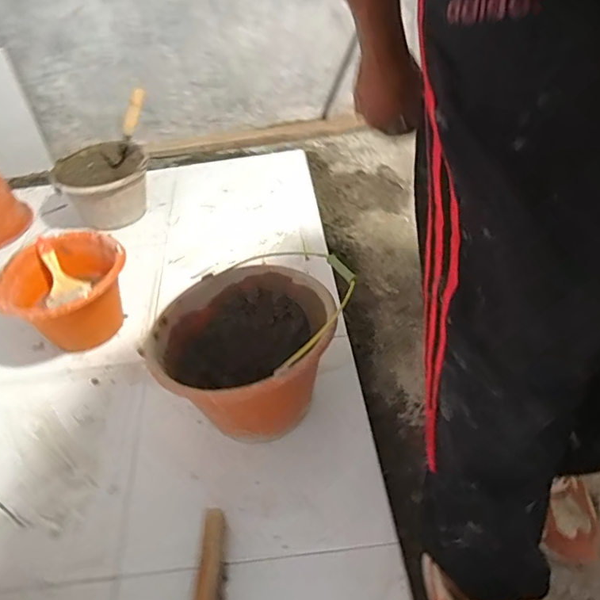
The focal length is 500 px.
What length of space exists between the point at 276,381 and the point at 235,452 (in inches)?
8.41

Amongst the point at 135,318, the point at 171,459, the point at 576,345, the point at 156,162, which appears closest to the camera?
the point at 576,345

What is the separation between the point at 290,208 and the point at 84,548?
0.94 metres

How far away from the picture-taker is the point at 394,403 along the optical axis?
917 millimetres

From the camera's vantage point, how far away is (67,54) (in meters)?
1.63

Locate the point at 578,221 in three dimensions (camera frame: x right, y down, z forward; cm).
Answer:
(21.8, -6.1, 40.1)

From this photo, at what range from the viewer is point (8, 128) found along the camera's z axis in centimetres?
181.5

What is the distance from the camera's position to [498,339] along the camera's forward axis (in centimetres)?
42.0

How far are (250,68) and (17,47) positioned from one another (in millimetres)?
780

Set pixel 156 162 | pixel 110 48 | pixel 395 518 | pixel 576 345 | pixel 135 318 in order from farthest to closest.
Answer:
pixel 156 162 → pixel 110 48 → pixel 135 318 → pixel 395 518 → pixel 576 345

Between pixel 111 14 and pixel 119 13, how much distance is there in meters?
0.03

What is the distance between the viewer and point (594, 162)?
1.273ft

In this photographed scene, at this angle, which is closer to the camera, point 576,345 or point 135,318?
point 576,345

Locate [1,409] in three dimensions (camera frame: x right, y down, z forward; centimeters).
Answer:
(-57.3, 21.0, 92.8)

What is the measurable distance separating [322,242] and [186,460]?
2.068 feet

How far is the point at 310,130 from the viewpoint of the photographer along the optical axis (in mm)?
1841

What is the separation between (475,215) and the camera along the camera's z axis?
15.76 inches

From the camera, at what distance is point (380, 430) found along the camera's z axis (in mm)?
869

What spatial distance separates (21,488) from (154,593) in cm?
31.1

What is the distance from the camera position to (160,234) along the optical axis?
1320 mm

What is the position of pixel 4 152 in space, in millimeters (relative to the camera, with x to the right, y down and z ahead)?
(-1100, -548, 1824)

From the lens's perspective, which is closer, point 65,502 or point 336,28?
point 65,502

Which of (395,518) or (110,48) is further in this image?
(110,48)
